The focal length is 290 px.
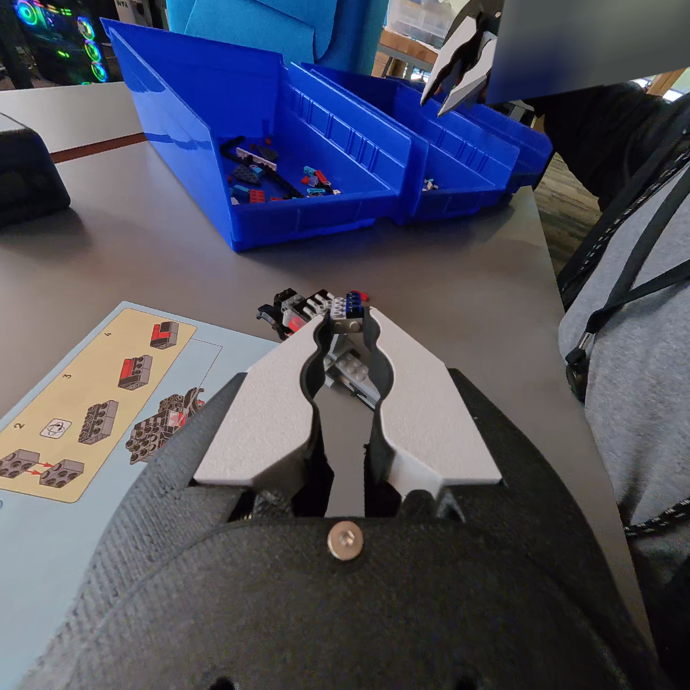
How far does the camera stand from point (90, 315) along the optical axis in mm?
200

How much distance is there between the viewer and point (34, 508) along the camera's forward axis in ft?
0.432

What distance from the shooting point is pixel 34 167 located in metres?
0.225

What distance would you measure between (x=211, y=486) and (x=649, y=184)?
0.468m

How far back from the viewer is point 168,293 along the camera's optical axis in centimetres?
23.0

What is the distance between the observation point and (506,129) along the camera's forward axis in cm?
59.3

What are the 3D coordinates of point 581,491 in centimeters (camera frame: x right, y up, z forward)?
(17.0, -10.5, 20.8)

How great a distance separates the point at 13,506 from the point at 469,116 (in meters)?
0.869

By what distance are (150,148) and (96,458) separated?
1.289 feet

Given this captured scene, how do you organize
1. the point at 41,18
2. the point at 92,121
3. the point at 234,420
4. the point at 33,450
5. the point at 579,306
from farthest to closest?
the point at 41,18, the point at 92,121, the point at 579,306, the point at 33,450, the point at 234,420

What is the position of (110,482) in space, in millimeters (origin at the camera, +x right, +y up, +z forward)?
(-117, -69, 145)

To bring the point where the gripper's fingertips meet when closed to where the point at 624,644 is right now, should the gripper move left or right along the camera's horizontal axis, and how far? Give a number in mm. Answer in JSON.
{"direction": "right", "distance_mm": 41}

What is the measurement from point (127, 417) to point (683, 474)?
1.081 feet

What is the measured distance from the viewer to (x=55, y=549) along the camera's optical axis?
0.410 ft

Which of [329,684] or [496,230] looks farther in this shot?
[496,230]

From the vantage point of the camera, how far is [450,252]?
38.8 centimetres

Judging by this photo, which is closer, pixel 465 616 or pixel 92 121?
pixel 465 616

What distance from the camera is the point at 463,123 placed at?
462 mm

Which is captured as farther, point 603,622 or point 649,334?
point 649,334

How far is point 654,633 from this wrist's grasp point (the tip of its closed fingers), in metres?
0.256

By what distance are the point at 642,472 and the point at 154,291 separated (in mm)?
377

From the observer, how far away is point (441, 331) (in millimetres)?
282

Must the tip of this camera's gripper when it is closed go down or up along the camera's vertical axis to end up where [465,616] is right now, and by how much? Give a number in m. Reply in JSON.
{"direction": "down", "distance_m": 0.056}

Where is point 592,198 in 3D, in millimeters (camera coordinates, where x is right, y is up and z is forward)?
(3170, 1871, 3709)

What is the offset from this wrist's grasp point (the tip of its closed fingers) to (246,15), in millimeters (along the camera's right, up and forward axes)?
(-150, 484, 287)

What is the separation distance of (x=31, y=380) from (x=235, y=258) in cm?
16.8

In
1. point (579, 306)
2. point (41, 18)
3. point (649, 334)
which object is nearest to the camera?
point (649, 334)
